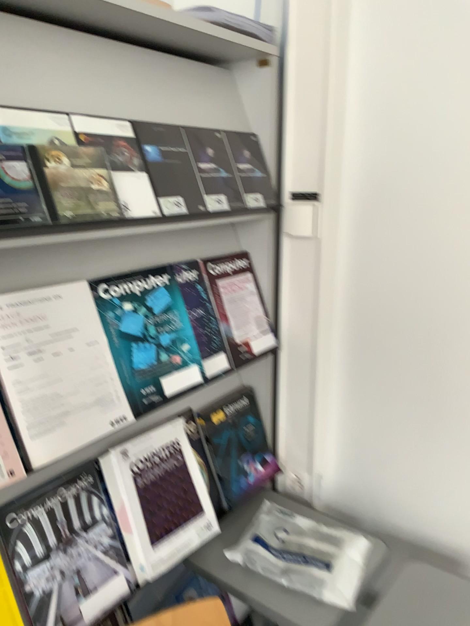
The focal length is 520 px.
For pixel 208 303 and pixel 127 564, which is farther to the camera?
pixel 208 303

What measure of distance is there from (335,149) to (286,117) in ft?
0.66

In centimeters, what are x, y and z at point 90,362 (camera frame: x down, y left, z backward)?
(10, 25, -92)

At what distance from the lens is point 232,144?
1.18 m

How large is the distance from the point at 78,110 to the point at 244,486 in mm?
960

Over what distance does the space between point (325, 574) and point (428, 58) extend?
44.2 inches

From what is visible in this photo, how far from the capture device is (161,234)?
3.79ft

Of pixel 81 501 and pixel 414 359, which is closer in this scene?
pixel 81 501

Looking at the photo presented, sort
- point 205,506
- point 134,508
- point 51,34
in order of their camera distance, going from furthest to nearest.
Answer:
point 205,506, point 134,508, point 51,34

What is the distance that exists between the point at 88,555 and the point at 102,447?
0.20 metres

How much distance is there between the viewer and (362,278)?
1305 millimetres

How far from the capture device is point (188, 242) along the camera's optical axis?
121 cm

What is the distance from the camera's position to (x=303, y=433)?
57.8 inches

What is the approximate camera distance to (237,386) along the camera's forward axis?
4.65 ft

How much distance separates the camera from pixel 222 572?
117cm

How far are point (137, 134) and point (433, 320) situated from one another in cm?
77

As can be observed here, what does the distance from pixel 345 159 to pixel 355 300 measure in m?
0.35

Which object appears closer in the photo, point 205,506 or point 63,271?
point 63,271

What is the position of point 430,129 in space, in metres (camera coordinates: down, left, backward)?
(-0.39, -0.43, -1.13)

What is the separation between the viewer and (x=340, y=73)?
1.18 m

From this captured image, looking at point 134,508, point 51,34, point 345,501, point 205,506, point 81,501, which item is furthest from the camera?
point 345,501

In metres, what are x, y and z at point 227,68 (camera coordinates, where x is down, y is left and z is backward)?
(-0.57, 0.02, -1.25)

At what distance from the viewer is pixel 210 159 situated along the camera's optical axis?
1.11 m
